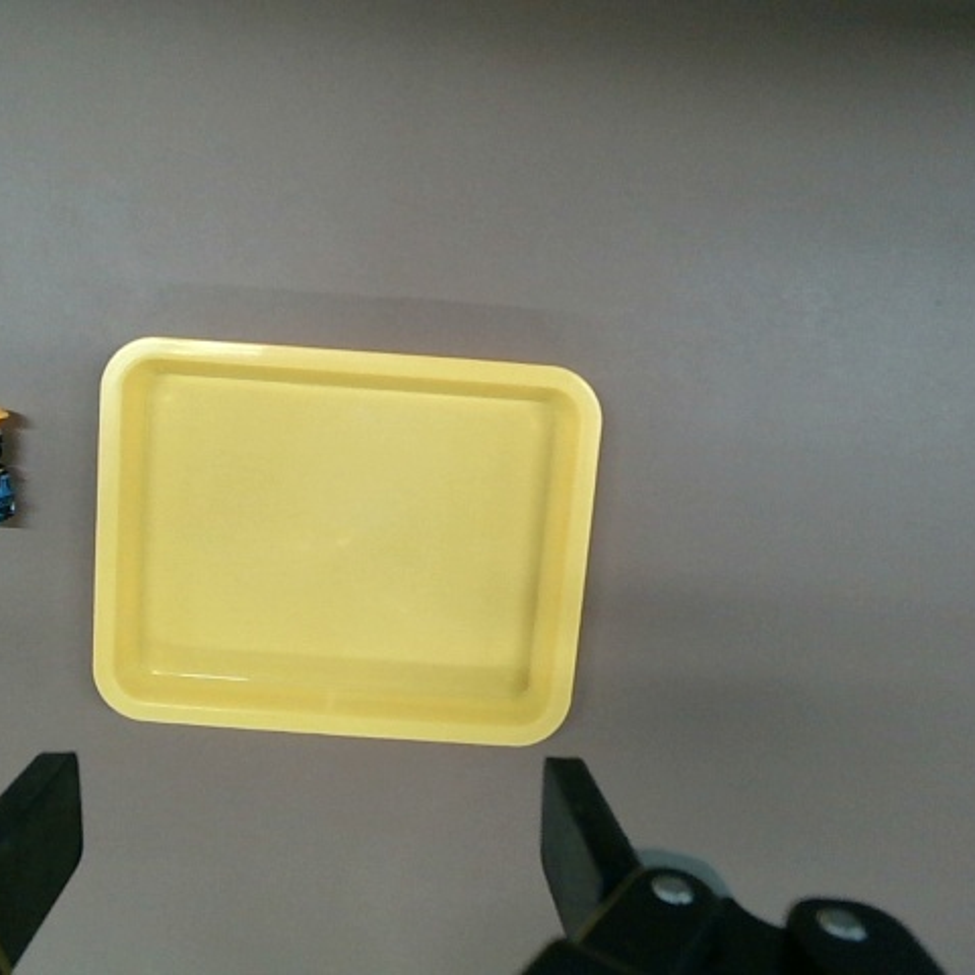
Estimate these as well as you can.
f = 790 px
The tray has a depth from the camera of 560 millimeters.
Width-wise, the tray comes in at 335 millimeters.
